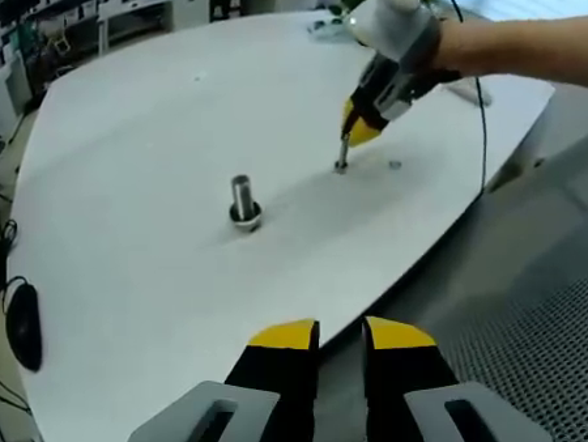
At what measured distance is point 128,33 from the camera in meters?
3.23

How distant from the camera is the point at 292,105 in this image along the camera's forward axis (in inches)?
19.43

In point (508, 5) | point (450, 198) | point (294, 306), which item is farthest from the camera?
point (508, 5)

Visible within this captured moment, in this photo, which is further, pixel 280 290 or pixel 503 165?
pixel 503 165

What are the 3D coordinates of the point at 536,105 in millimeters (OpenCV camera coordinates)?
(907, -428, 677)

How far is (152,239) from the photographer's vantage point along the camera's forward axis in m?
0.31

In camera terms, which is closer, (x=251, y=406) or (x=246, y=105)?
(x=251, y=406)

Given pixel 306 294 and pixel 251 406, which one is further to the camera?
pixel 306 294

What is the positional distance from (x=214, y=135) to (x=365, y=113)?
0.836ft

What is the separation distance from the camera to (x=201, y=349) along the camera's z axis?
9.36 inches

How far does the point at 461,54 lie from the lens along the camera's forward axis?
0.20m

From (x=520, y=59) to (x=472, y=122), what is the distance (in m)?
0.40

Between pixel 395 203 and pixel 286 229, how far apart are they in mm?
149

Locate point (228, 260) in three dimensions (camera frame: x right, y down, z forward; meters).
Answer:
(-0.073, 0.044, 0.297)

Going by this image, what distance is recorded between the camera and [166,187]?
35.9 centimetres

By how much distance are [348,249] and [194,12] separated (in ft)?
10.82

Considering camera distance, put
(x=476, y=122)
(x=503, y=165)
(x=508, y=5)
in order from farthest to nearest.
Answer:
(x=508, y=5), (x=476, y=122), (x=503, y=165)

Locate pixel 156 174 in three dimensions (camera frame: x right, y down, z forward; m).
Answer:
(-0.208, -0.064, 0.374)

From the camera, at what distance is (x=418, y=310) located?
25.6 centimetres

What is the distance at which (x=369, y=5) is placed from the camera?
7.62 inches

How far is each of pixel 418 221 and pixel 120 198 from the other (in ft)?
1.37

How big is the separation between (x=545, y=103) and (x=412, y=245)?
1.10 meters

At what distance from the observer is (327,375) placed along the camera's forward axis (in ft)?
0.74
